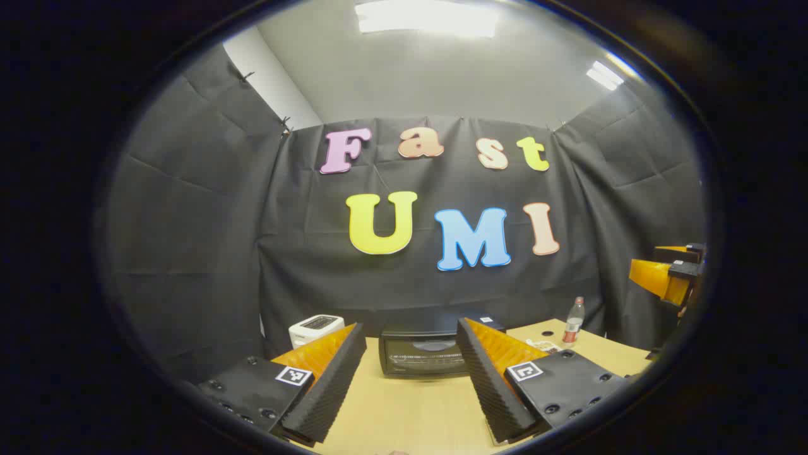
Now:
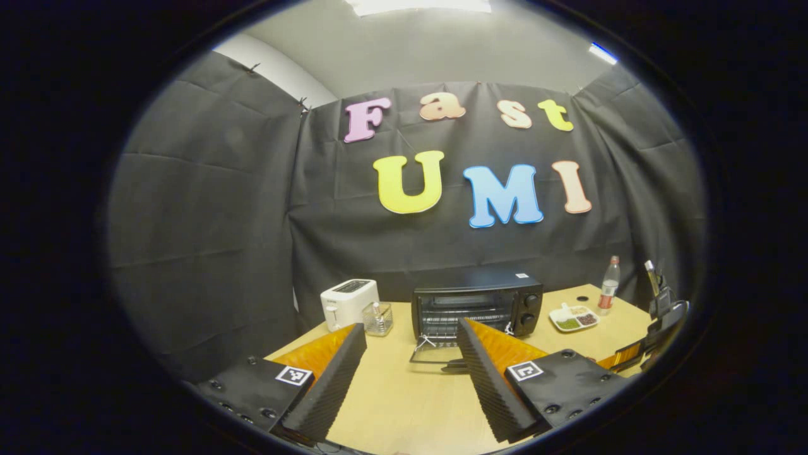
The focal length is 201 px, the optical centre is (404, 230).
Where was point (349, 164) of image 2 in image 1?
[322, 197]
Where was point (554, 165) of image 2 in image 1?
[525, 208]
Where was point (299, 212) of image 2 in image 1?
[269, 241]
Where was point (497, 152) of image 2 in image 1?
[470, 194]
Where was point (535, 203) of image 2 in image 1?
[503, 246]
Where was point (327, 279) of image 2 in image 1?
[294, 311]
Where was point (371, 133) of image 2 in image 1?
[347, 166]
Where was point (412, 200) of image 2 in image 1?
[382, 241]
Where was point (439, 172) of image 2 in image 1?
[411, 214]
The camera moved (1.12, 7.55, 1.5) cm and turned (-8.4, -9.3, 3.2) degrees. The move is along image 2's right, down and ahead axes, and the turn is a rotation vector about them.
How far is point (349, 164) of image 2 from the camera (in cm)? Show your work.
Match in image 1: (322, 197)
Lens distortion: too large to triangulate
Depth by eye: about 102.9 cm
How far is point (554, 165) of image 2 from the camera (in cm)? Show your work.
Match in image 1: (525, 208)
Lens distortion: too large to triangulate
Depth by eye: about 79.2 cm
